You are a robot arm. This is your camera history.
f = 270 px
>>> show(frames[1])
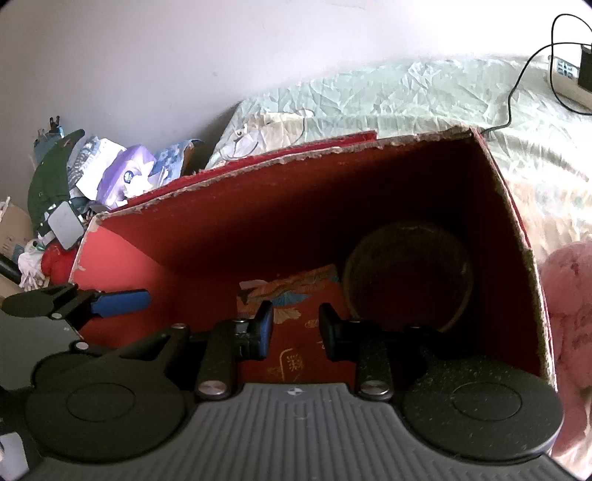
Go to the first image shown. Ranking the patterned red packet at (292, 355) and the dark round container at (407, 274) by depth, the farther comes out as the dark round container.
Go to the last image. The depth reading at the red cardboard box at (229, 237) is 217 millimetres.
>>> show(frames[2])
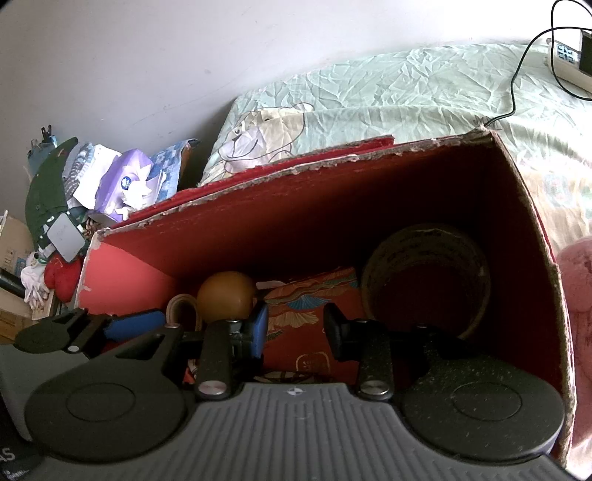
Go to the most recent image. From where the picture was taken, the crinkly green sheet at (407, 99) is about 317 millimetres away.
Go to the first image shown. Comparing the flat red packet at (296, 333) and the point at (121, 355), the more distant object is the flat red packet at (296, 333).
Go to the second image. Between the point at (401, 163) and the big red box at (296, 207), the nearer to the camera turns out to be the point at (401, 163).
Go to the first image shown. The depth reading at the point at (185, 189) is 169 millimetres.
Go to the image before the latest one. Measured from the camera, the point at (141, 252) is 263 millimetres away.
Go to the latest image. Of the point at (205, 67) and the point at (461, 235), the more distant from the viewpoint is the point at (205, 67).
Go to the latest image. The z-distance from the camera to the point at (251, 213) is 169 millimetres.
